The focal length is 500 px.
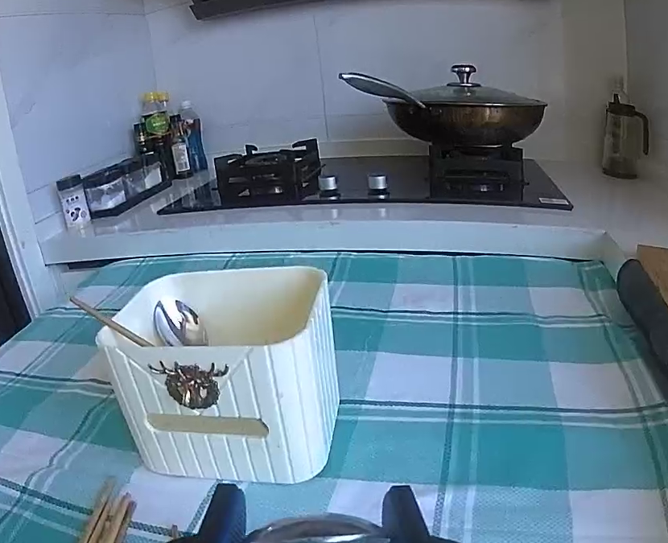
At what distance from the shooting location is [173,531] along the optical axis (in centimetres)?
30.3

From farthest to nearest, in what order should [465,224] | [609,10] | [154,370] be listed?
[609,10]
[465,224]
[154,370]

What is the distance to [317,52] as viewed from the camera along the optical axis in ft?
3.939

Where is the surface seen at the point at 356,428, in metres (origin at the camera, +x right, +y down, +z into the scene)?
(0.019, 0.132, 0.402)

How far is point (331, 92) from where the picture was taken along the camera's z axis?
4.052 ft

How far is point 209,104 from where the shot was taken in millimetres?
1305

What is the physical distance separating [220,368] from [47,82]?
0.936m

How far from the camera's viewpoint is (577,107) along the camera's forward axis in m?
1.092

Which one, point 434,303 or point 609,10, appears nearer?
point 434,303

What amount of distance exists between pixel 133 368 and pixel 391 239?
0.490m

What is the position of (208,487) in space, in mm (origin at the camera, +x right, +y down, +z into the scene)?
(-98, 165, 347)

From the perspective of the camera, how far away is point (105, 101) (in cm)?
109.2

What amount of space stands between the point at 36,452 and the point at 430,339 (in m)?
0.425

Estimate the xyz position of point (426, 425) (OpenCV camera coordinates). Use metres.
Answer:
(0.079, 0.127, 0.397)

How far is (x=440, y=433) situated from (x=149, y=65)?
4.262 feet

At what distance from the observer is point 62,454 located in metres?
0.391

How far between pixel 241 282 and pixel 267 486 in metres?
0.173

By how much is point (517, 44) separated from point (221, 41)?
2.493 ft

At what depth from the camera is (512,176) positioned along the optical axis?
0.877m

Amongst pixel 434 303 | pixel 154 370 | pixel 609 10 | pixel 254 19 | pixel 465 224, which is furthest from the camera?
pixel 254 19

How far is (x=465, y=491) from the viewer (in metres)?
0.325

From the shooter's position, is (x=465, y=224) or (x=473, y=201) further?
(x=473, y=201)

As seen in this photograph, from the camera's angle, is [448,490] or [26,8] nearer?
[448,490]
